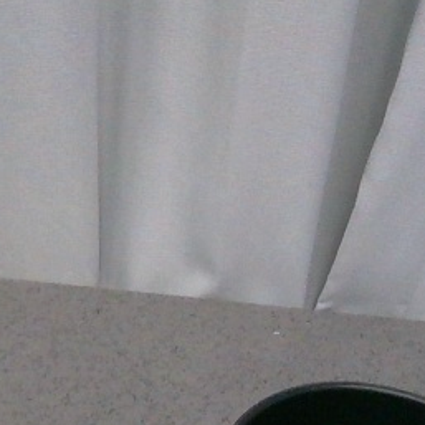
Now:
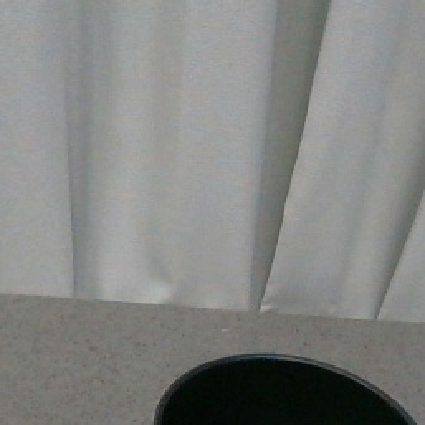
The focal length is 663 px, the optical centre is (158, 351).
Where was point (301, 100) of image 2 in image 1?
[389, 57]
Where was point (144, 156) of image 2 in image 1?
[191, 122]
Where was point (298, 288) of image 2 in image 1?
[364, 285]
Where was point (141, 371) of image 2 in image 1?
[180, 384]
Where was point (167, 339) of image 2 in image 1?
[210, 343]
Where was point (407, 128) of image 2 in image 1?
out of view
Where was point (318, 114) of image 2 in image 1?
[412, 76]
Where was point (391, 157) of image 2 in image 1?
out of view
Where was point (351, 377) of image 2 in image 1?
out of view
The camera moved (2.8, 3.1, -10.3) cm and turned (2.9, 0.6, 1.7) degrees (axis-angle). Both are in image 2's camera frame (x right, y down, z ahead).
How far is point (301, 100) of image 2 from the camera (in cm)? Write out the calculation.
In image 1: (389, 57)
Lens distortion: small
Corrected for the turn = (389, 57) rotated by (-2.9, -0.6, -1.7) degrees = (368, 91)
Shift in x = 368 − 301 = 67 px
Pixels from centre = 368 − 158 = 210 px
Depth = (focal length × move right − pixels from centre × move ahead) ÷ shift = (663 × 2.8 − 210 × (-10.3)) ÷ 67 = (1856.4 − (-2163)) ÷ 67 = 4019.4 ÷ 67 = 60.0 cm
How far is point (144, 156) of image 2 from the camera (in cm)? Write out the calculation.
In image 1: (191, 122)
Lens distortion: small
Corrected for the turn = (191, 122) rotated by (-2.9, -0.6, -1.7) degrees = (177, 158)
Shift in x = 177 − 144 = 33 px
Pixels from centre = 177 − 158 = 19 px
Depth = (focal length × move right − pixels from centre × move ahead) ÷ shift = (663 × 2.8 − 19 × (-10.3)) ÷ 33 = (1856.4 − (-195.7)) ÷ 33 = 2052.1 ÷ 33 = 62.2 cm
